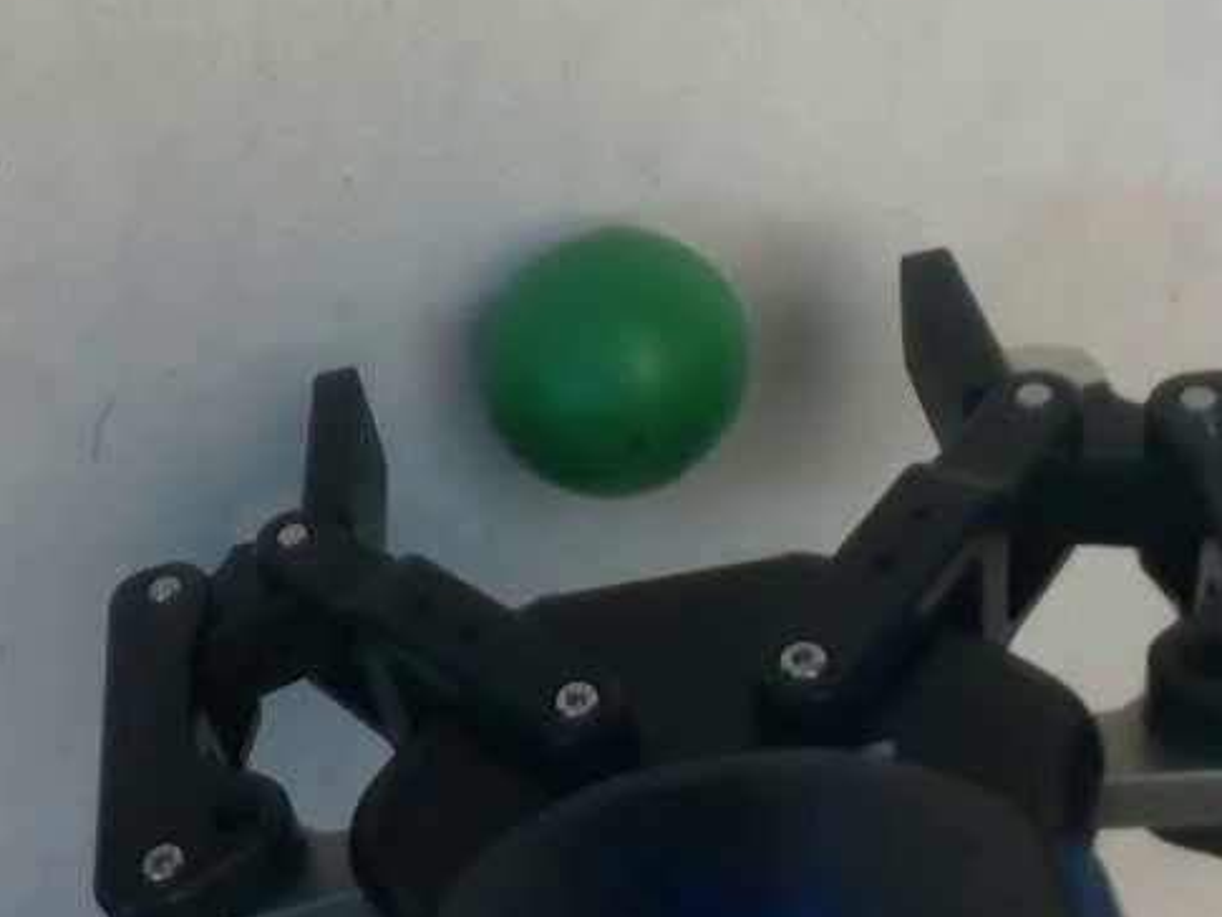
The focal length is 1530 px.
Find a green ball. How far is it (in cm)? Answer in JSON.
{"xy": [616, 366], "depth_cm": 23.1}
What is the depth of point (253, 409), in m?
0.278
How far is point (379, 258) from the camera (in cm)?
26.1
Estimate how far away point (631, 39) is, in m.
0.241
